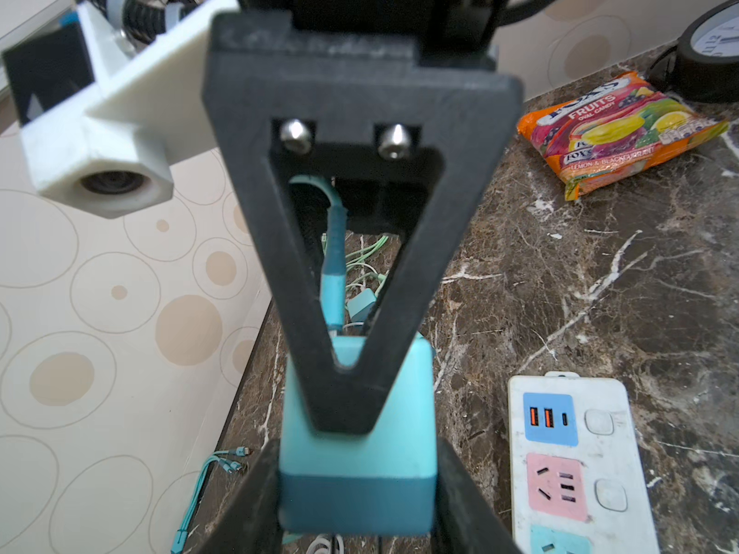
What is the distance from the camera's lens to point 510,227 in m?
0.384

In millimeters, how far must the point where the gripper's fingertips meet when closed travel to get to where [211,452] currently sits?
505

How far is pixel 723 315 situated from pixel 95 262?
64.9cm

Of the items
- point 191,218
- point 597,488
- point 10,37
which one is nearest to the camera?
point 597,488

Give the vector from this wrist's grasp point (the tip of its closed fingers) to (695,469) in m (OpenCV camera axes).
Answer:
(0.221, 0.068, 0.120)

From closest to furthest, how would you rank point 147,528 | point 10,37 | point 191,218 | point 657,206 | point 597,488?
point 597,488, point 657,206, point 10,37, point 147,528, point 191,218

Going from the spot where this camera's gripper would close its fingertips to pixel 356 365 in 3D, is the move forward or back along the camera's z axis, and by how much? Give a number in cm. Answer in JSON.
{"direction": "back", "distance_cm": 2.2}

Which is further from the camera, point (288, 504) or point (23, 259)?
point (23, 259)

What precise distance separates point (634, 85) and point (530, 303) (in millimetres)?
263

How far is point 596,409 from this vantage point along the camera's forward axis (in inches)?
9.14

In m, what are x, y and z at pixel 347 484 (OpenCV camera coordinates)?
(-0.006, 0.047, 0.075)

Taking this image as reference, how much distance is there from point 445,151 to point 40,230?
50.2 cm

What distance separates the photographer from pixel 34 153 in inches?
3.37

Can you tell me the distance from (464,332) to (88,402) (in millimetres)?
466

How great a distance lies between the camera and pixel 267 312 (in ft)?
1.960

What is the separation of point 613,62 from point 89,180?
2.169 ft

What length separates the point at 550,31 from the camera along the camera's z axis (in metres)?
0.471

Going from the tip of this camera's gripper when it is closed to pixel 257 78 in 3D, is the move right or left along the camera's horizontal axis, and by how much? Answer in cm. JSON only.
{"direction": "left", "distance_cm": 1.6}

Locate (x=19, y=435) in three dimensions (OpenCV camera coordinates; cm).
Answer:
(-38.2, 16.1, 32.0)

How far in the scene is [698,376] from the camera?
0.236 m

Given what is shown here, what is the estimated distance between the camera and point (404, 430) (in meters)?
0.078

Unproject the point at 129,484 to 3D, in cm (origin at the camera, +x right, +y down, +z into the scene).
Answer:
(-31.8, 25.7, 39.5)

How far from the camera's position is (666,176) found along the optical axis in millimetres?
319

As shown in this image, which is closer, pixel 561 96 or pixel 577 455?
pixel 577 455

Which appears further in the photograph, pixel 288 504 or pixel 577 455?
pixel 577 455

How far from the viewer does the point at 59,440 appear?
346mm

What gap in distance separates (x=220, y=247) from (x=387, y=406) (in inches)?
21.52
